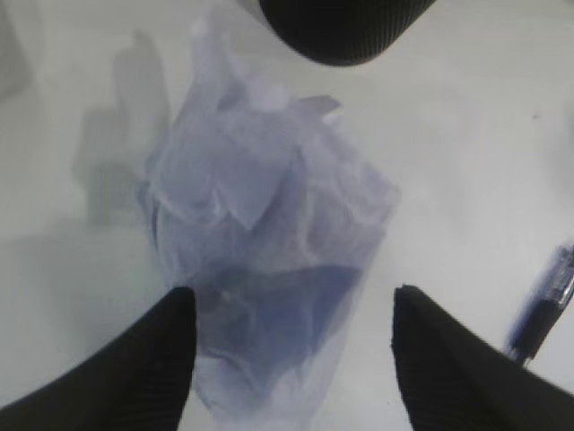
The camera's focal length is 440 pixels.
**Question:** how much farther is the spot at pixel column 470, row 103 compared to the waste paper at pixel column 268, row 243
**Answer:** 11.6 centimeters

**Question:** From this vantage point, how far off is the spot at pixel column 19, row 396?
**Answer:** 15.7 centimeters

**Question:** How far into the scene is the spot at pixel column 491, row 147, counting from the camera?
**Answer:** 23.4 centimeters

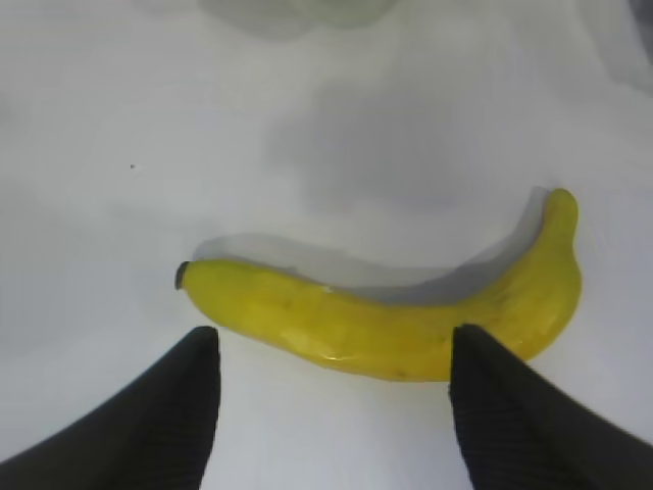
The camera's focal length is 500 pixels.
**Question:** From this vantage point, how far off is the banana at pixel column 388, row 327?
**Answer:** 21.9 centimeters

**Question:** How far into the scene is the spot at pixel column 389, row 282, counting from the camera?
**Answer:** 25.6 centimeters

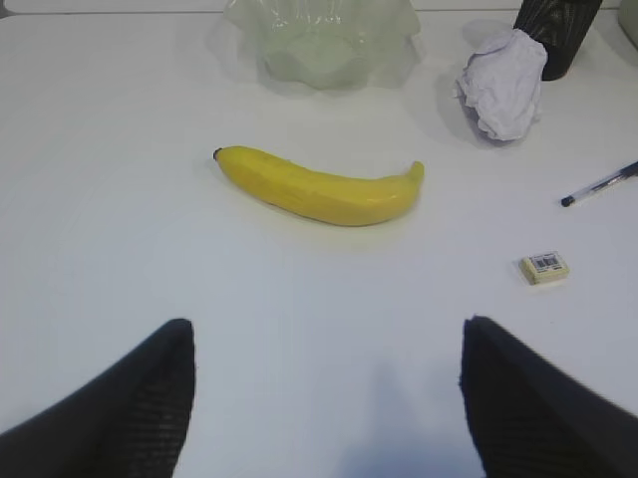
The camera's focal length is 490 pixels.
**Question:** From this vantage point, how far off is the banana at pixel column 316, row 186?
**Answer:** 41.4 centimeters

**Question:** How far into the scene is the spot at pixel column 155, row 74, counting from the camera?
**Answer:** 56.0 centimeters

